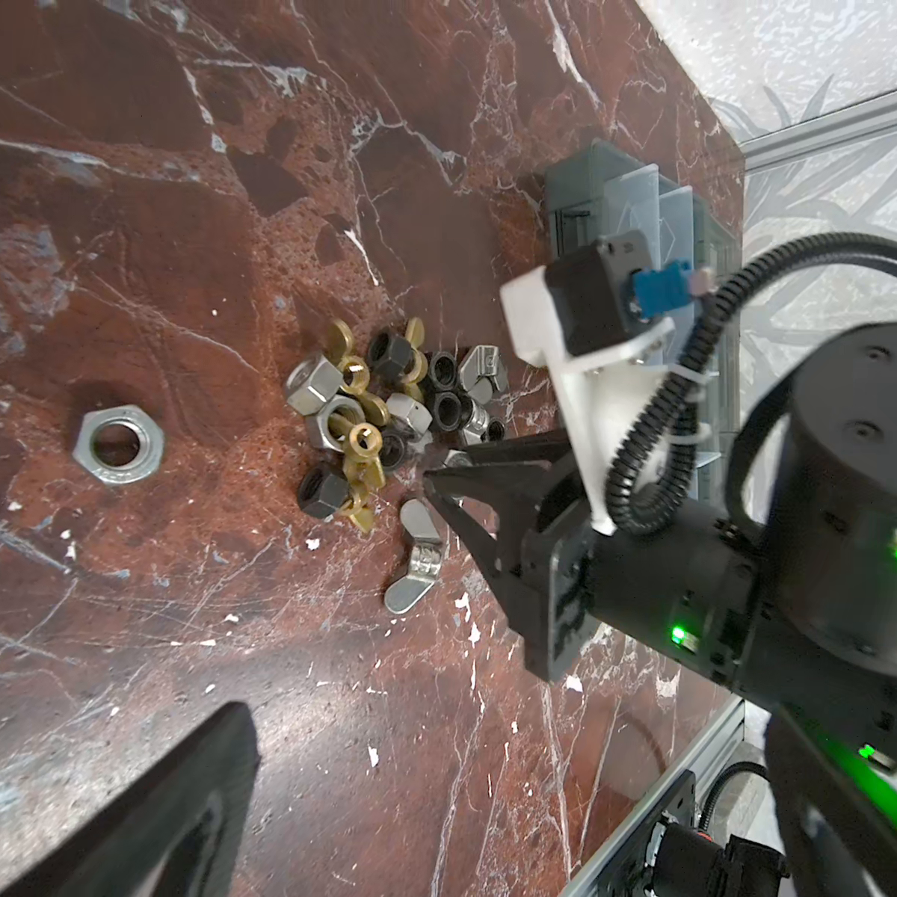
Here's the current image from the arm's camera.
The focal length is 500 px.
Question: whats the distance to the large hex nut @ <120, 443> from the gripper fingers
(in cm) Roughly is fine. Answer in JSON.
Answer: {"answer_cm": 17}

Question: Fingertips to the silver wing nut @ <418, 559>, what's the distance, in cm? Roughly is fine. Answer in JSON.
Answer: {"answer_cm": 18}

